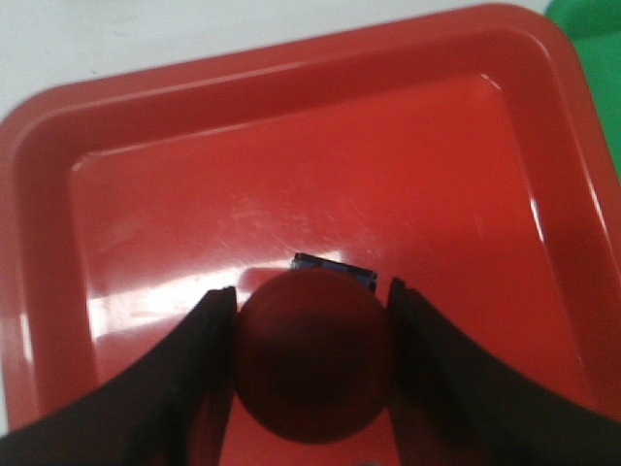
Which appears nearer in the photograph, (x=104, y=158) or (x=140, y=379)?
(x=140, y=379)

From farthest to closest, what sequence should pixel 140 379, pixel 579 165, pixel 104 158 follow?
pixel 104 158 → pixel 579 165 → pixel 140 379

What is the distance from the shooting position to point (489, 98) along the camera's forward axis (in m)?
0.242

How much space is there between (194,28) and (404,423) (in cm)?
21.1

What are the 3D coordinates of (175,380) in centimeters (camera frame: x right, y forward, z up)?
(-2.2, 7.6, -2.7)

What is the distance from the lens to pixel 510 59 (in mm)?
228

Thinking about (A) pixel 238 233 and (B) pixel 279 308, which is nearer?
(B) pixel 279 308

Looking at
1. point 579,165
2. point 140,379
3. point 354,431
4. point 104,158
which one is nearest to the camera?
point 140,379

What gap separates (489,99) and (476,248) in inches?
2.99

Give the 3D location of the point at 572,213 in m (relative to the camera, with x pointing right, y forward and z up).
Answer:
(0.117, 0.214, -0.001)

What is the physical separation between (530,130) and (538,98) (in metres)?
0.015

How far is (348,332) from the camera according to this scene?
10.5 centimetres

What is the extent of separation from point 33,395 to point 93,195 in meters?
0.088

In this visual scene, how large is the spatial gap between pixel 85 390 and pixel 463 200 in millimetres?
192

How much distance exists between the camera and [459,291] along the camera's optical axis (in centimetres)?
22.4

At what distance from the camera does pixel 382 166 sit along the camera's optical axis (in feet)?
0.769

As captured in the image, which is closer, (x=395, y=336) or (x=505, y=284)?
(x=395, y=336)

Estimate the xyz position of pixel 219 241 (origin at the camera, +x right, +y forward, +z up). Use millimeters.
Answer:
(-43, 224, -14)

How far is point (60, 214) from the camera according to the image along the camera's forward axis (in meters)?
0.219

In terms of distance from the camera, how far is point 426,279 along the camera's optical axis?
0.737ft

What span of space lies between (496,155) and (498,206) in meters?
0.025

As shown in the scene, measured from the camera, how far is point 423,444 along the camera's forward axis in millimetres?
91

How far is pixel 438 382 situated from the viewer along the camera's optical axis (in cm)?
8.3
